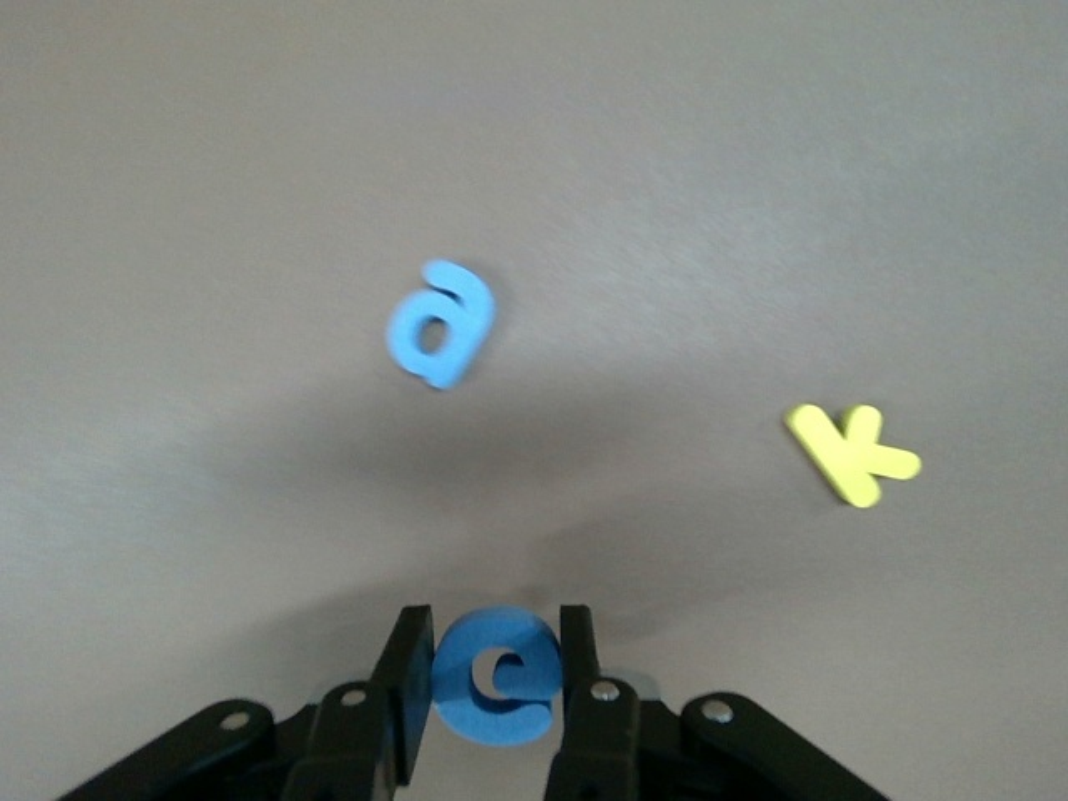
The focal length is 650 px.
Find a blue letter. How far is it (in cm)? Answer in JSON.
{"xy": [496, 678], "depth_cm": 15.2}
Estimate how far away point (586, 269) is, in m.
0.185
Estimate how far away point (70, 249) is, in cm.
19.1
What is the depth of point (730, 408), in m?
0.185
